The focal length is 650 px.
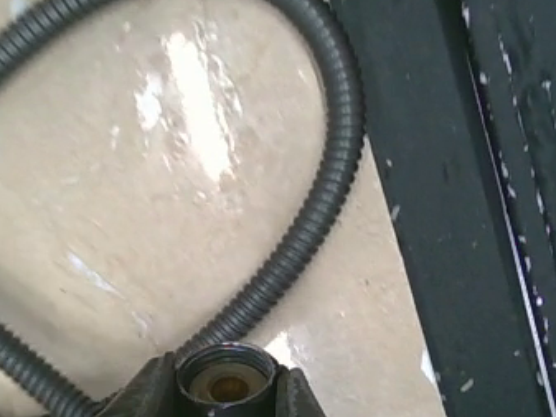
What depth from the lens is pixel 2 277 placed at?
255 mm

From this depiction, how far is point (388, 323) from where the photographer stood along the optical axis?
24.0cm

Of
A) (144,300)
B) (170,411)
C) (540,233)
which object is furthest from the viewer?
(144,300)

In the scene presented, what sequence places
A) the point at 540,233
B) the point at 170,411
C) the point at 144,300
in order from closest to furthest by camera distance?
the point at 170,411 → the point at 540,233 → the point at 144,300

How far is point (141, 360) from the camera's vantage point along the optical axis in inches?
9.97

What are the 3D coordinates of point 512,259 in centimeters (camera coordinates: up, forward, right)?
(-1.9, 23.4, 8.5)

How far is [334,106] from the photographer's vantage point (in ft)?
0.739

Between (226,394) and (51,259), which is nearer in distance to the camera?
(226,394)

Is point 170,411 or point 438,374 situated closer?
point 170,411

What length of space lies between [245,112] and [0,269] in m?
0.117

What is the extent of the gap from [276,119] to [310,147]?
0.052ft

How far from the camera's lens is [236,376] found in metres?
0.140

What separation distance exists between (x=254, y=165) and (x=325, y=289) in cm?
5.3

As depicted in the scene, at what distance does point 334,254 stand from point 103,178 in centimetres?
9.2

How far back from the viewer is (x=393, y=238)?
0.774ft

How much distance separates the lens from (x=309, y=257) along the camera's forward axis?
234 millimetres

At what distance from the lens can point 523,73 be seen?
22.1cm

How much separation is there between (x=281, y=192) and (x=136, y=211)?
2.21 inches

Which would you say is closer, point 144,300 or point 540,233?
point 540,233

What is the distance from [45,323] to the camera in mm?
256

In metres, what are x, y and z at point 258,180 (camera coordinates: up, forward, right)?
(0.010, 0.239, -0.007)

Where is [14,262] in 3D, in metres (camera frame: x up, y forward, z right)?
(-0.022, 0.254, -0.106)
